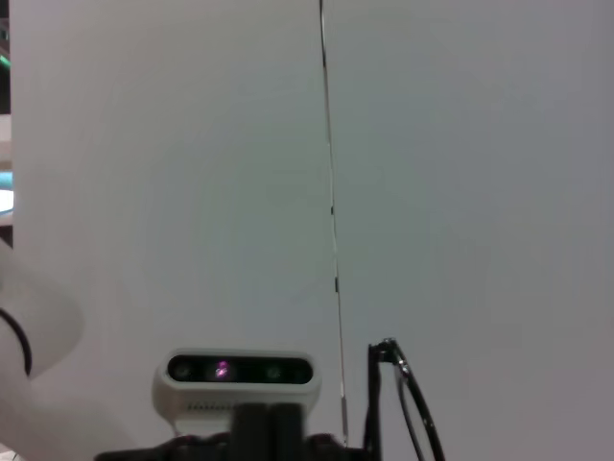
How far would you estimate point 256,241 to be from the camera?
73.9cm

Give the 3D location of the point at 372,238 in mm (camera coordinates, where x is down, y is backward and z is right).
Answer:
(9, -751, 77)

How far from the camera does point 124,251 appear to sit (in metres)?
0.726

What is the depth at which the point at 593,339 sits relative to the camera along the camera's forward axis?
2.509ft

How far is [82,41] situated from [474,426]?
2.281 ft

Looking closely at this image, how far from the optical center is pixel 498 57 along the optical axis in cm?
77.8

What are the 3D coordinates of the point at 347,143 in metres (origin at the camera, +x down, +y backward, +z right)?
(-0.115, -0.757, 0.045)

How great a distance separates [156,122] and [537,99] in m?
0.500

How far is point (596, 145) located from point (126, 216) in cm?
62.1

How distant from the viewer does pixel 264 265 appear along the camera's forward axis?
73.8 centimetres

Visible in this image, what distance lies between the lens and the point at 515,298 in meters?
0.761

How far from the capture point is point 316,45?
0.762 m

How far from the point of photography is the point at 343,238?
748 mm

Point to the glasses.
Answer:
(403, 404)

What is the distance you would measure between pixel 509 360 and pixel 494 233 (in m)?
0.164
